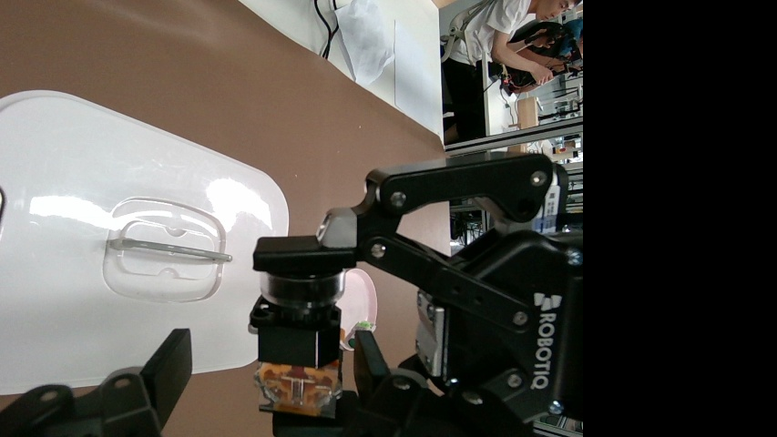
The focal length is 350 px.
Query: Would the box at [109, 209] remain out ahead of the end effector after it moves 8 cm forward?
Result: Yes.
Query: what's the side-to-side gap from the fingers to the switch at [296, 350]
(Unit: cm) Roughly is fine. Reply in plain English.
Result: 1 cm to the right to line up with the switch at [296, 350].
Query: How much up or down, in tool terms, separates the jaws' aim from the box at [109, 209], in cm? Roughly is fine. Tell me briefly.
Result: A correction of 6 cm up.
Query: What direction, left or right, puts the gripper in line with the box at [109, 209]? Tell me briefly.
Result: Left, that's it.
